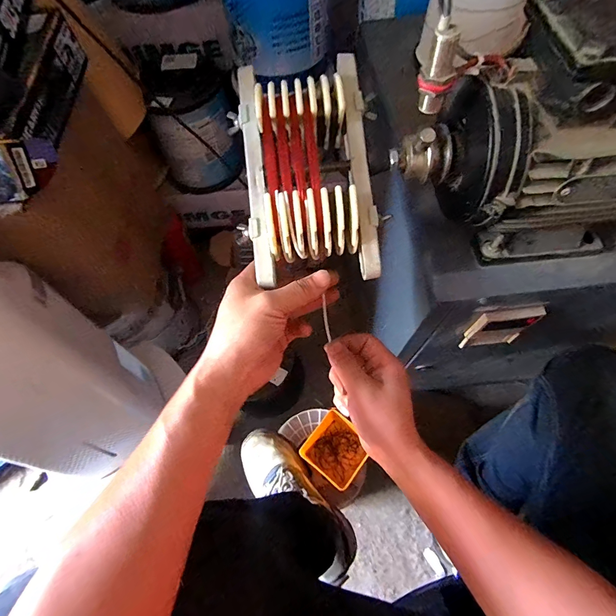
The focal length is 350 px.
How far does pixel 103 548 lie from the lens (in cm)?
19.2

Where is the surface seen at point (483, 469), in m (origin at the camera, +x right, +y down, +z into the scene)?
(0.315, 0.290, 0.629)

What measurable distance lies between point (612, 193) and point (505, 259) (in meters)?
0.10

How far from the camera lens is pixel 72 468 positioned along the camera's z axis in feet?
1.94

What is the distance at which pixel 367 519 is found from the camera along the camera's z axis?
2.700 ft

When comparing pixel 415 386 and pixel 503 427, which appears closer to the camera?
pixel 503 427

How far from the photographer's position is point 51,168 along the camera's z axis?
42.1cm

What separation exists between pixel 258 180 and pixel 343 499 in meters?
0.61

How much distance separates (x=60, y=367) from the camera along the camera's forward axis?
0.50m

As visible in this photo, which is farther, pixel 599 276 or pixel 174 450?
pixel 599 276

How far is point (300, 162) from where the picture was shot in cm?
28.8

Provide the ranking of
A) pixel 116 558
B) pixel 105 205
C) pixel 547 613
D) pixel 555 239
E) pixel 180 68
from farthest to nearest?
pixel 180 68, pixel 105 205, pixel 555 239, pixel 547 613, pixel 116 558

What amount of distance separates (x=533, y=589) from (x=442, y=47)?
1.328 feet

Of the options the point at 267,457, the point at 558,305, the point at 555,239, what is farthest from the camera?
the point at 267,457

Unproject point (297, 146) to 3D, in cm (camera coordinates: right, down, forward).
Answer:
(-0.9, -13.5, 29.2)

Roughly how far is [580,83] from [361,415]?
29.1 cm

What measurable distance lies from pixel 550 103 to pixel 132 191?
2.159 feet

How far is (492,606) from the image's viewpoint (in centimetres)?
28.3

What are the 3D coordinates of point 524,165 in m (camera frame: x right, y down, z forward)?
(0.170, -0.112, 0.274)

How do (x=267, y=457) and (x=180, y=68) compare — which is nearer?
(x=267, y=457)

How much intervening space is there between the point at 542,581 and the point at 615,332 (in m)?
0.40

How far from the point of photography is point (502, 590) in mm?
276

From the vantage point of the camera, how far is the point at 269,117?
11.59 inches
